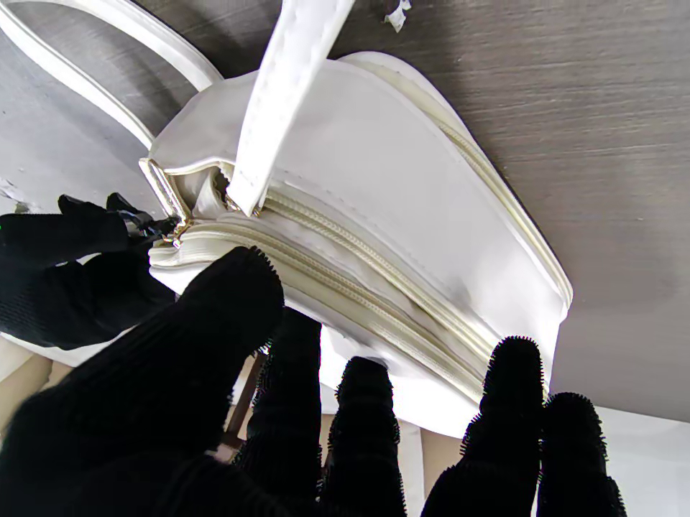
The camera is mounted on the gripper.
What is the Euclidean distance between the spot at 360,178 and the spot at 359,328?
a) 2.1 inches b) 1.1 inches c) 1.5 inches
a
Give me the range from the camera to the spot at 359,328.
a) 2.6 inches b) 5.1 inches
b
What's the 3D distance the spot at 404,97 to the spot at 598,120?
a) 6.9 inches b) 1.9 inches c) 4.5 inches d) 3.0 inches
d
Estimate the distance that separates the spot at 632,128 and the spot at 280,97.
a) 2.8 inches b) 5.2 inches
b
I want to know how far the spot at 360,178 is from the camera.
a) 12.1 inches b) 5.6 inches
b
